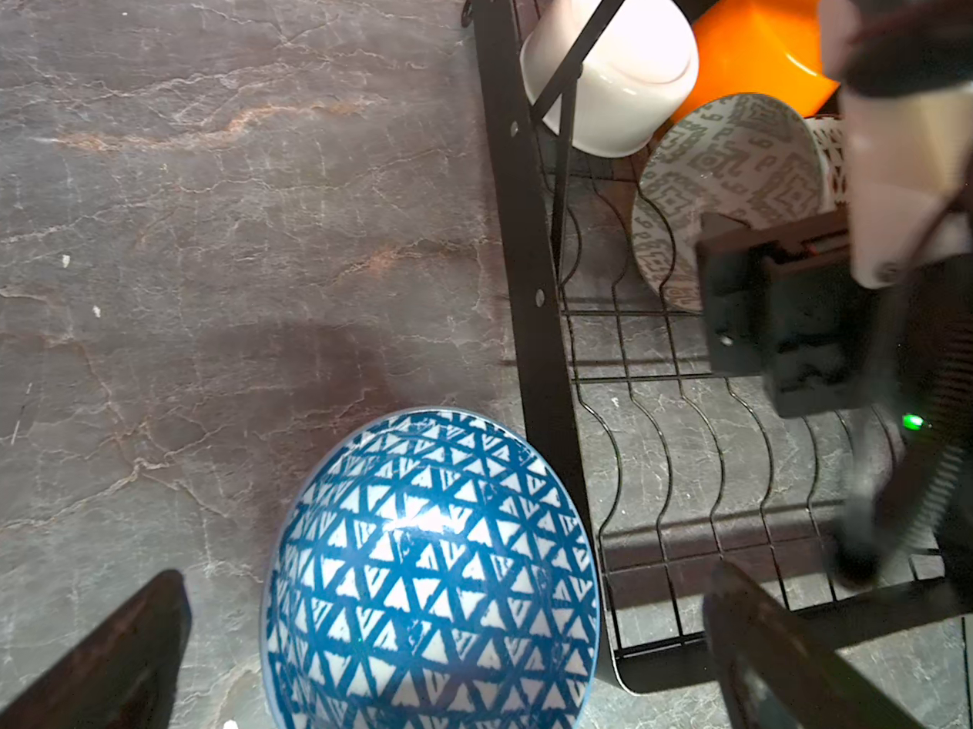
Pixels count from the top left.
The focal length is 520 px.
With respect to the fingers, the dish rack at (696, 479) is located on the right.
Looking at the blue-patterned bowl at (429, 601) and the white bowl at (639, 72), the one closer to the robot's fingers is the blue-patterned bowl.
Per the wrist feed, pointing the jaws at the grey-patterned bowl at (732, 162) needs a move up.
The left/right displacement of the grey-patterned bowl at (732, 162) relative to the tool tip is 18.6 cm to the right.
